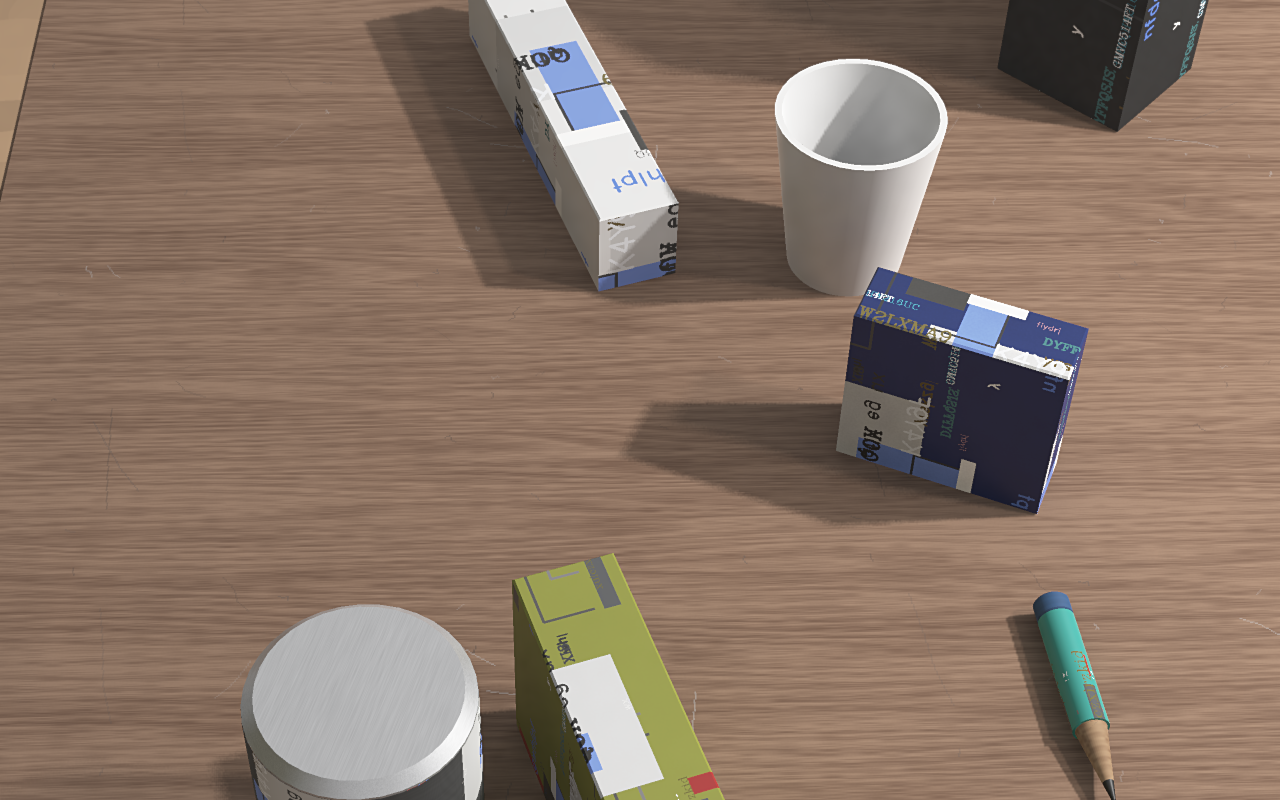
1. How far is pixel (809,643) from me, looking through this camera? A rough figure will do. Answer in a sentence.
The camera is 84 cm from pixel (809,643).
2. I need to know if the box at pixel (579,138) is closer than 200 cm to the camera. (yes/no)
Yes
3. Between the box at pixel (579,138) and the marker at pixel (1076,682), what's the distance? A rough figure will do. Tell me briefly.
~33 cm
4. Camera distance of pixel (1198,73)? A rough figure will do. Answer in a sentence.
Its depth is about 108 cm.
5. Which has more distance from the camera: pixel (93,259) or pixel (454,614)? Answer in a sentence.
The more distant is pixel (93,259).
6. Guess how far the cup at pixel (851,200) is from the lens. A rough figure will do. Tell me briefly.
92 cm or so.
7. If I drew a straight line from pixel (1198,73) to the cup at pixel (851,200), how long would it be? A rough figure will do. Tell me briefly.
26 cm or so.
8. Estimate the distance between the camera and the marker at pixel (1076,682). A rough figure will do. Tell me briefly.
82 cm.
